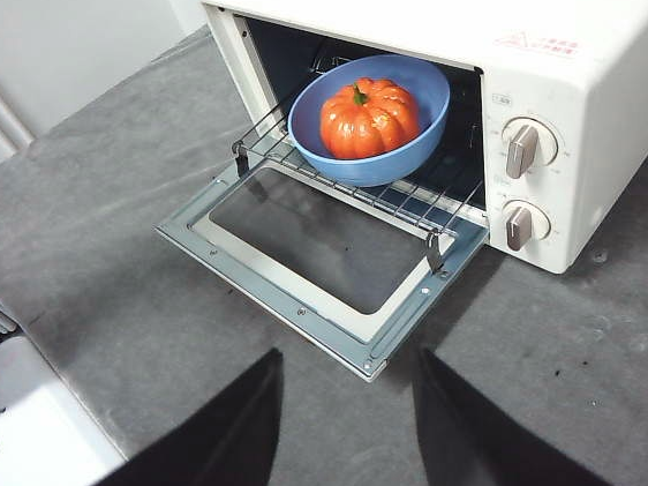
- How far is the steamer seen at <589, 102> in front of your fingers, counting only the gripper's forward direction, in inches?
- 7.3 inches
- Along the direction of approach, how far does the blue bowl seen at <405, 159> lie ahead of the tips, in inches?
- 11.1 inches
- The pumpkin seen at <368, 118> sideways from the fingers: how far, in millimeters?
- right 18 millimeters
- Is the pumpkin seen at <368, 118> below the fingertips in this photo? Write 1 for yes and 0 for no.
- 0
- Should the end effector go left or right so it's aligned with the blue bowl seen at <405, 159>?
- right
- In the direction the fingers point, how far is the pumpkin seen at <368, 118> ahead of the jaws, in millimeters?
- 308 millimeters
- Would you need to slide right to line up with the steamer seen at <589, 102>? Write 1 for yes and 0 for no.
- 1
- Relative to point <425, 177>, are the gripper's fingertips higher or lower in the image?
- lower
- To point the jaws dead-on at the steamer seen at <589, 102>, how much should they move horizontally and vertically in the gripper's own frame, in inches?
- right 5.2 inches, up 1.5 inches
